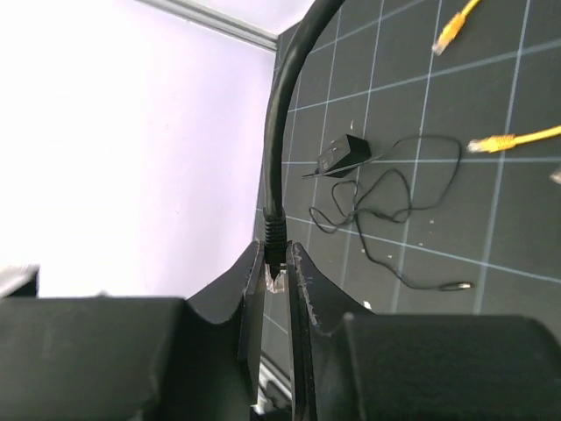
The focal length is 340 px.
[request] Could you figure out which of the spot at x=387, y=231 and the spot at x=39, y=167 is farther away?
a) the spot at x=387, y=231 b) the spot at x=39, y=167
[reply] b
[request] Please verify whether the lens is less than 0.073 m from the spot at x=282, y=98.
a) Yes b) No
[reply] b
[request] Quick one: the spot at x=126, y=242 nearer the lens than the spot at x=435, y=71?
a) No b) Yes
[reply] a
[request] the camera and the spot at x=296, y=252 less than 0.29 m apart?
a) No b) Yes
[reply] b
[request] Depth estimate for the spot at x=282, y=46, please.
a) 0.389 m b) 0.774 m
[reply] b
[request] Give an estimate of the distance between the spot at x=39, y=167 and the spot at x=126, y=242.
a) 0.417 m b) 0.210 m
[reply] b
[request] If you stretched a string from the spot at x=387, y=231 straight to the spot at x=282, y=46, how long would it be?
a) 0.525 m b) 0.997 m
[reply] a
